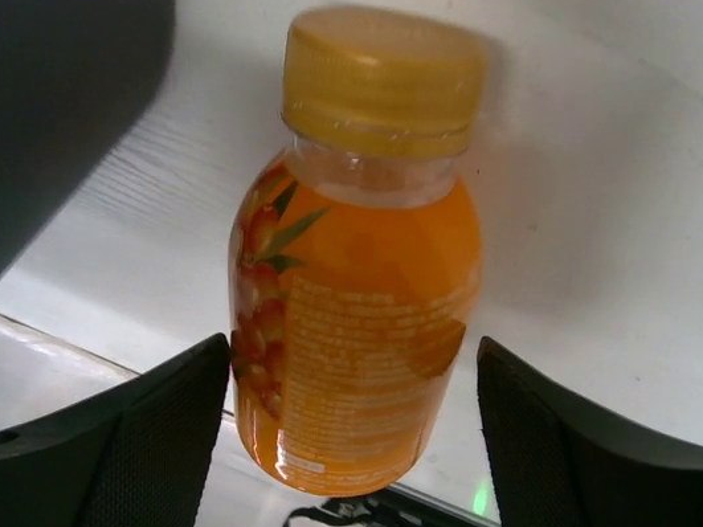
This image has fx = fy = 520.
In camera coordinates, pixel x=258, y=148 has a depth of 0.160 meters.
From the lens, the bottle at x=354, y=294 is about 0.105 meters away.
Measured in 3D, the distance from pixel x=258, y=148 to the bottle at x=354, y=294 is 0.074 meters.
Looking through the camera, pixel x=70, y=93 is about 0.109 meters away.
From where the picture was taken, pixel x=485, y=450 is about 0.260 meters away.
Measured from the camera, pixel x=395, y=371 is 0.117 meters away.
